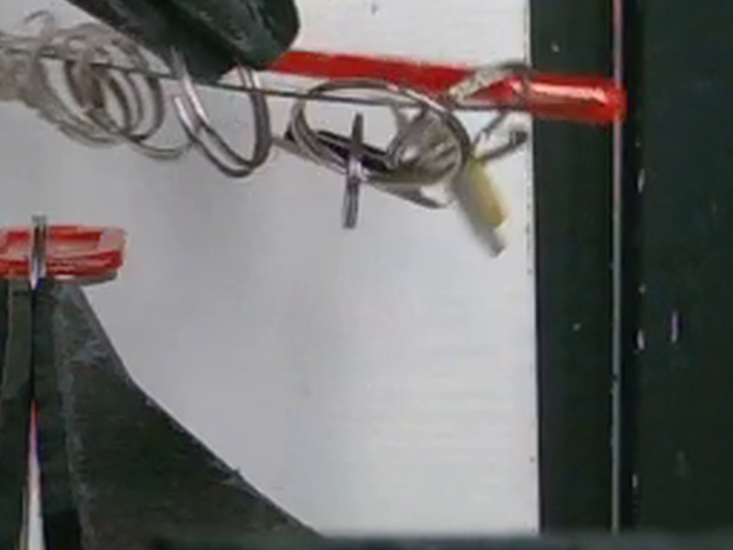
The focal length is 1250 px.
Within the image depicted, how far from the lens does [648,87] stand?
36.6 cm

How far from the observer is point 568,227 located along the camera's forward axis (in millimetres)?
370

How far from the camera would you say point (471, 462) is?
0.377 m

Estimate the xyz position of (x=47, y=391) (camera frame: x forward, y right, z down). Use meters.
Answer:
(0.103, -0.027, 0.010)

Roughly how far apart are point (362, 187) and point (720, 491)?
13.0cm

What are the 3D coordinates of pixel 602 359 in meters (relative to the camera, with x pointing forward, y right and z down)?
(0.377, 0.062, 0.022)

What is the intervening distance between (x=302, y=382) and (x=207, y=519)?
0.290 meters

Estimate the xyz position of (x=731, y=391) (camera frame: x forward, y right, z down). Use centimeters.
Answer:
(38.1, 9.6, 3.0)

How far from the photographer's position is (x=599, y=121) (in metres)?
0.366

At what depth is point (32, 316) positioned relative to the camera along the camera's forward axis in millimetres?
123

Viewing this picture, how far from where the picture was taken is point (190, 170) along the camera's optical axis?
35.6cm

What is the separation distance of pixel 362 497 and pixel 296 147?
103mm

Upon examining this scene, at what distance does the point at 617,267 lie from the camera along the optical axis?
373 millimetres

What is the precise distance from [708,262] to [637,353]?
32 mm

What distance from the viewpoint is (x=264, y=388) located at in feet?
1.209

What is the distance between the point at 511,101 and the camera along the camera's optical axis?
14.16 inches
